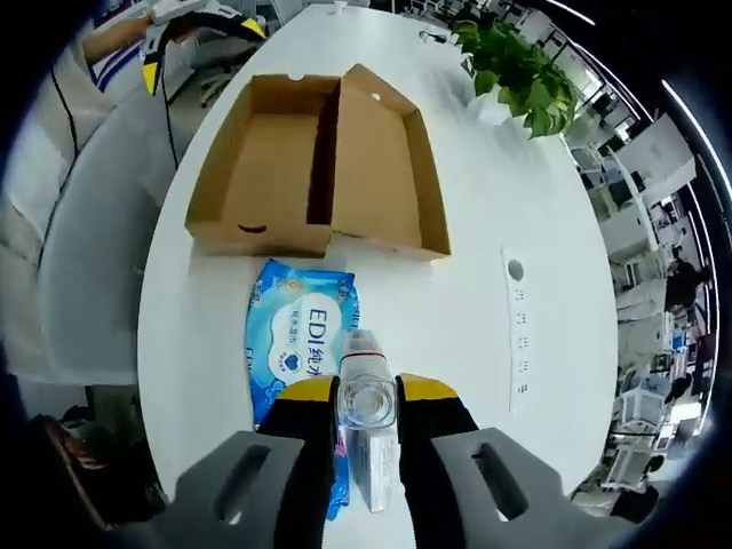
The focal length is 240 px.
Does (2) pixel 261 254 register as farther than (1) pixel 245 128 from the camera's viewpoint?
No

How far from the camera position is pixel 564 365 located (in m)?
0.348

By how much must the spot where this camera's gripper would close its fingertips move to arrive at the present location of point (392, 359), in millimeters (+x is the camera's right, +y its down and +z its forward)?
(21, 56, 158)

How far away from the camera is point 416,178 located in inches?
13.81

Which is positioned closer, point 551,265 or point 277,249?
point 277,249

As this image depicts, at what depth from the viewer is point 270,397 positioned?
0.204m

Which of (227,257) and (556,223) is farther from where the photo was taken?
(556,223)

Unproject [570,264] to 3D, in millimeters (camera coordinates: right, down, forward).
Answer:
(488, -14, 427)

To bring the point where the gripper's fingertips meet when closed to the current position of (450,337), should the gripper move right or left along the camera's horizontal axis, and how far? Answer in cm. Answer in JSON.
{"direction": "right", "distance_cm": 10.3}

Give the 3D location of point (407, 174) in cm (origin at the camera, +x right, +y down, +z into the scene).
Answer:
(6.2, -14.8, 34.7)

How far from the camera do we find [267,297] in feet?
0.776

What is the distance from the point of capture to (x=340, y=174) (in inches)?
9.56

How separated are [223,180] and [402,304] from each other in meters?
0.298

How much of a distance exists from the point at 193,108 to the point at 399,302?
208.4cm

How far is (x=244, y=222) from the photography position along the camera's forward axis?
0.948 ft

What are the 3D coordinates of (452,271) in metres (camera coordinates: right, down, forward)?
(0.125, 0.002, 0.340)

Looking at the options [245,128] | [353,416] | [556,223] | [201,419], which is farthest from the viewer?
[556,223]

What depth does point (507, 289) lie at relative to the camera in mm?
357

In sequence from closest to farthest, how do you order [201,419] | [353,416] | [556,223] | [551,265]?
[353,416] → [201,419] → [551,265] → [556,223]

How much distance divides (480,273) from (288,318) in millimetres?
288

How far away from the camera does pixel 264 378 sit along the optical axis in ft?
0.684

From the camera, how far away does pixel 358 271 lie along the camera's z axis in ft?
1.011

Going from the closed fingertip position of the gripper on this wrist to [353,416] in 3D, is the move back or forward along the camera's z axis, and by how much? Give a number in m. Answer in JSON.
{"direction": "back", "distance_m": 0.033}

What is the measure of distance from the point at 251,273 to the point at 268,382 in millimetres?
135

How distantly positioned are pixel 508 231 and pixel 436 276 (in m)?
0.197

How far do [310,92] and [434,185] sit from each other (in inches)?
10.38

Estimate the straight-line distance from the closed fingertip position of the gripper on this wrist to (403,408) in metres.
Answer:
0.049
